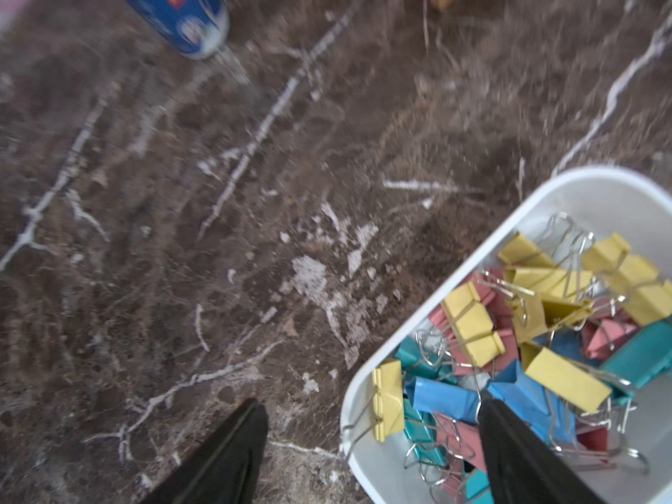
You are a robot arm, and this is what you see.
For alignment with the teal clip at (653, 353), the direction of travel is right.
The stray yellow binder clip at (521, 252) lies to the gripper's right.
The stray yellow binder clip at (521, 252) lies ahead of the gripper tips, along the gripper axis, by thirteen centimetres.
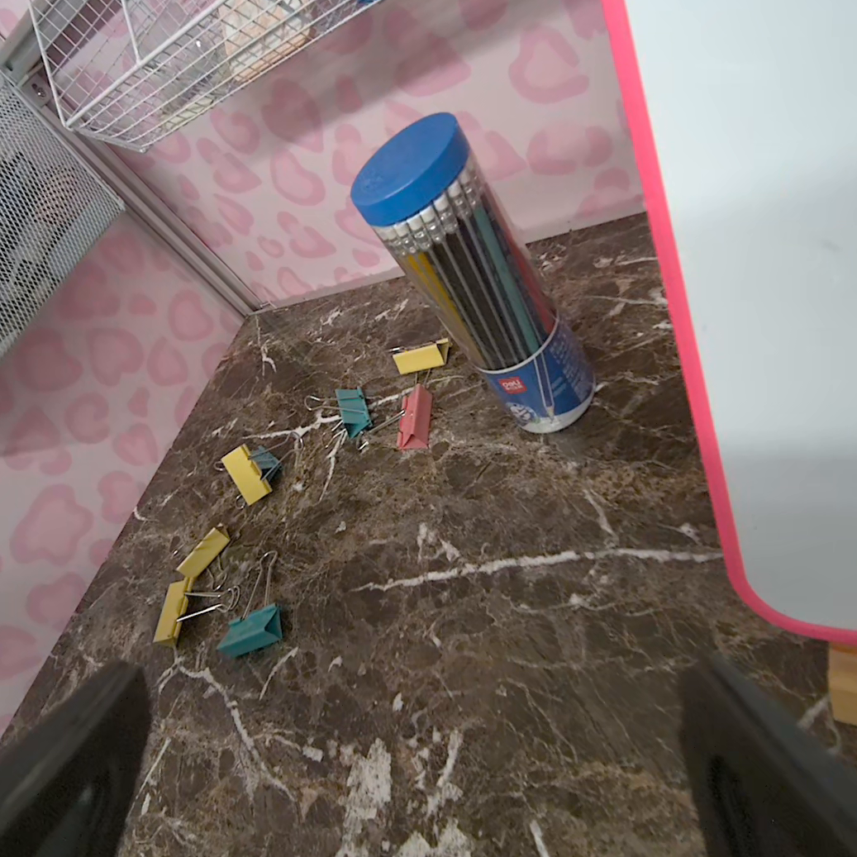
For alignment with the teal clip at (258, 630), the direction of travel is left.
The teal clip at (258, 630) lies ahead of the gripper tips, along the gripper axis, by twenty-four centimetres.
